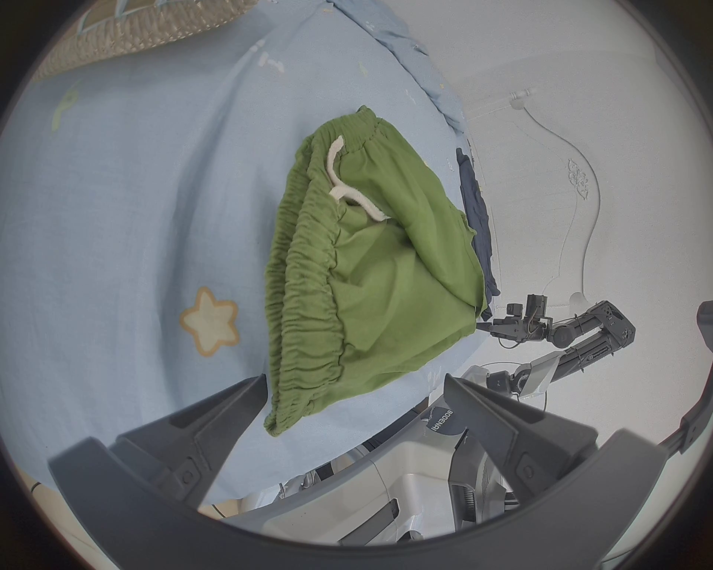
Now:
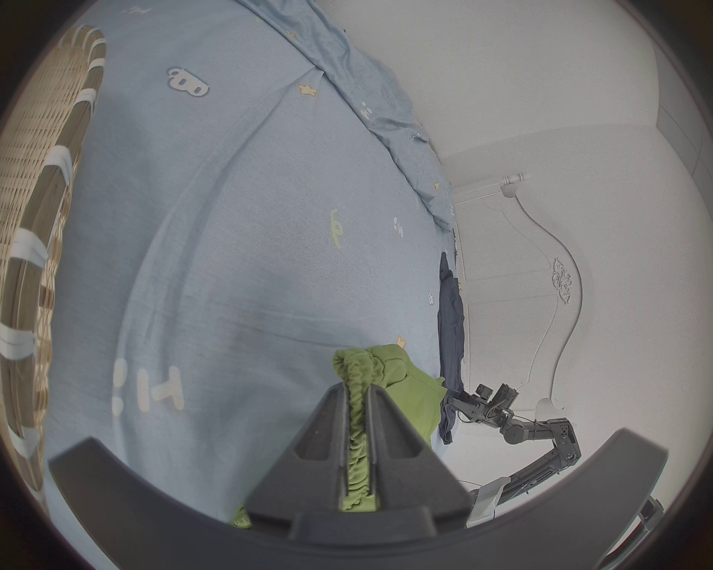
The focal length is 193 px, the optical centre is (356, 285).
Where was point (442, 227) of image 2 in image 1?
[454, 127]
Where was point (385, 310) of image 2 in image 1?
[408, 131]
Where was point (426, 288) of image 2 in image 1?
[444, 153]
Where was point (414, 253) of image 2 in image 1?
[428, 122]
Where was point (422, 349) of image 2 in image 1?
[448, 193]
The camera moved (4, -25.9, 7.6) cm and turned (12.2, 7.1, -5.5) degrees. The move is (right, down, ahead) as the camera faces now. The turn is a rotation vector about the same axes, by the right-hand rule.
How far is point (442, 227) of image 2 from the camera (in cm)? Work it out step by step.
In image 1: (454, 127)
Lens distortion: too large to triangulate
Estimated depth ≈ 76.3 cm
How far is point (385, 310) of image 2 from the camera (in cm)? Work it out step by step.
In image 1: (408, 131)
Lens distortion: too large to triangulate
Estimated depth ≈ 29.9 cm
